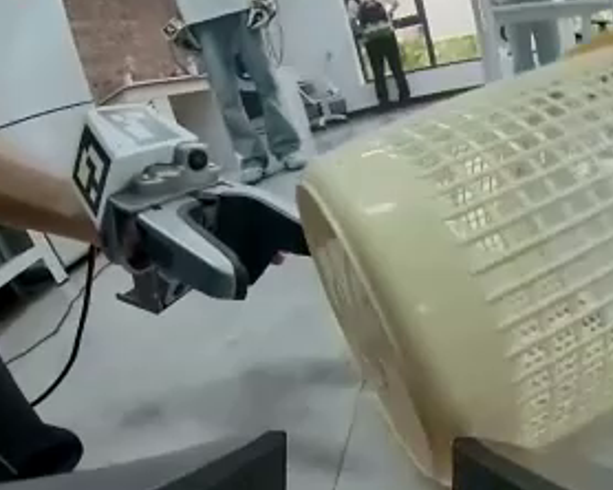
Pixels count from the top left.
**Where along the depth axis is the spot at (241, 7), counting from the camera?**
148.1 centimetres

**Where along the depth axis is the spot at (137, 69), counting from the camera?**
250.4 centimetres

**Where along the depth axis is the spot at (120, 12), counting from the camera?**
233.3 centimetres

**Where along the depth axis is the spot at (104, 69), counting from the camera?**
222.7 centimetres

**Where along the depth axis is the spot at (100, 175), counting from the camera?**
24.3 centimetres

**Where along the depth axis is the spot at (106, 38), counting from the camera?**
223.3 centimetres

